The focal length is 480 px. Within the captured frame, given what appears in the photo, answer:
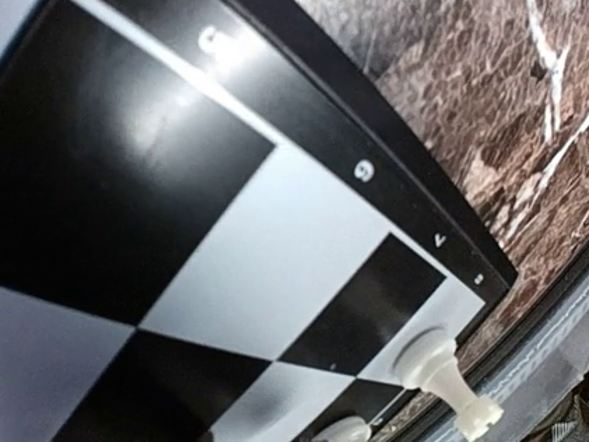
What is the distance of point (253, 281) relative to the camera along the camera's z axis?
2.78 inches

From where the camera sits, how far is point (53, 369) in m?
0.059

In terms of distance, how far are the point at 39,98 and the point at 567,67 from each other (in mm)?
134

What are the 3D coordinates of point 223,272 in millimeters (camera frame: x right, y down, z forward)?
(-10, 7, 66)

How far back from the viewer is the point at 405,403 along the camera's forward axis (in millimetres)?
141

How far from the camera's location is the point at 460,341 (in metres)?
0.136

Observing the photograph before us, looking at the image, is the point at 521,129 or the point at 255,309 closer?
the point at 255,309

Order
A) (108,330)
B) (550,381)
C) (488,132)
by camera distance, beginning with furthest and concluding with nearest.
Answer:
1. (550,381)
2. (488,132)
3. (108,330)

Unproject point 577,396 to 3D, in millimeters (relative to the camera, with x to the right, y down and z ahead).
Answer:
(587, 359, 831)

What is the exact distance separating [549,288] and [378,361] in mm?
156

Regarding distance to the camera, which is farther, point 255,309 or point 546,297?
point 546,297

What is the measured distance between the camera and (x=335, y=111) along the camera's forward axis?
61 mm

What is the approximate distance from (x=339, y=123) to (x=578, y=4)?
97mm

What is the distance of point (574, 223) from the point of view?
19.2 centimetres

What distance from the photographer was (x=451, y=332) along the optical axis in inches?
4.97

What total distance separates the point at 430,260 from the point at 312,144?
0.152 feet

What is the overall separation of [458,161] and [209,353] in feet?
0.244

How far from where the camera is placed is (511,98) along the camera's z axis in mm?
111

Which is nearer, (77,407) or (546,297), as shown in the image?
(77,407)

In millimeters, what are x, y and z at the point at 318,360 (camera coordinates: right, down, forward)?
(5, 28, 94)

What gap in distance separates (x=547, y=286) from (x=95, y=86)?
233 millimetres

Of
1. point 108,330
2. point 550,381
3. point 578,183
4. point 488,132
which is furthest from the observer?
point 550,381

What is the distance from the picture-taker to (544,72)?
0.114 metres
